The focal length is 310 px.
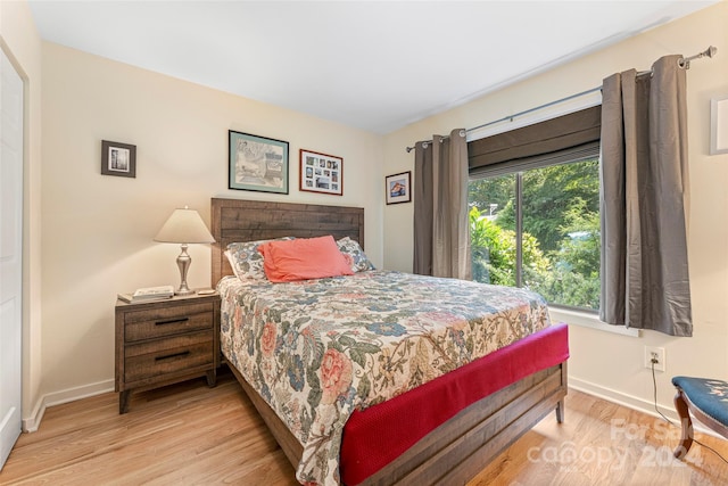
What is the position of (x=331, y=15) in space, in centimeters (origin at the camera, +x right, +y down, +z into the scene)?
(-19, -130, 175)

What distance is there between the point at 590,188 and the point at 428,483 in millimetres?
2194

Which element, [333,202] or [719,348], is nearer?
[719,348]

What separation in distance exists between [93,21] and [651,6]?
318 centimetres

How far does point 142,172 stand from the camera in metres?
2.29

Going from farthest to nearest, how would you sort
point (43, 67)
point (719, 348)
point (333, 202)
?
point (333, 202)
point (43, 67)
point (719, 348)

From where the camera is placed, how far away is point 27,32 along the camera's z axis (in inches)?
66.8

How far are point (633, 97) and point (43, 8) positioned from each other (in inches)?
135

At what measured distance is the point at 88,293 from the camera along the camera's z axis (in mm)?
2115

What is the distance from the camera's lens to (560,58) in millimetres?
2174

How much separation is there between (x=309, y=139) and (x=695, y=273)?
3.09 metres

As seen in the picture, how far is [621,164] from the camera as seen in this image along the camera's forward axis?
188 centimetres

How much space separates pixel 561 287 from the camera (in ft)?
7.82

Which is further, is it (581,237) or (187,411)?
(581,237)

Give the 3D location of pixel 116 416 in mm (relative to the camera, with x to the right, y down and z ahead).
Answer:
(-1497, 1046, 1858)

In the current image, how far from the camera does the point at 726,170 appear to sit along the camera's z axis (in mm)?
1649

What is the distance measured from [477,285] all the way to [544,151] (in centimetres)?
117

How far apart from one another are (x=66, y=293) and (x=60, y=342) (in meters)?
0.32

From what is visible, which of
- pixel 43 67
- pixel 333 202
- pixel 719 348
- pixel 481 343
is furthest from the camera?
pixel 333 202

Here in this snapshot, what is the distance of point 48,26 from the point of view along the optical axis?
1.85m

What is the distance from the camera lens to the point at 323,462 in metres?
0.94

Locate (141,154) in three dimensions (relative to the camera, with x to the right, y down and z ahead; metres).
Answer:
(-1.66, -0.66, 2.29)

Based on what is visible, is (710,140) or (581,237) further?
(581,237)
